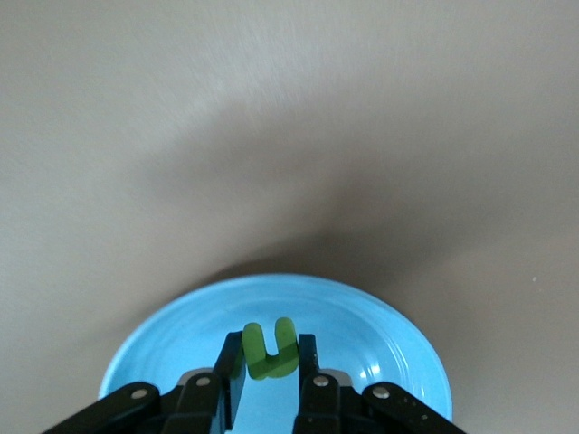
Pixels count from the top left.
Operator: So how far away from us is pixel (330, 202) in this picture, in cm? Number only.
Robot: 18.6
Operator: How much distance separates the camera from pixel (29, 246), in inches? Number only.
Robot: 7.3
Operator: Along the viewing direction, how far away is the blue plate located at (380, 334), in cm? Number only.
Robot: 19.7
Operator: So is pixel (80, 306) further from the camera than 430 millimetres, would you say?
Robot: No.
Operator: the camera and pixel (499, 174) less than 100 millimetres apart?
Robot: No.
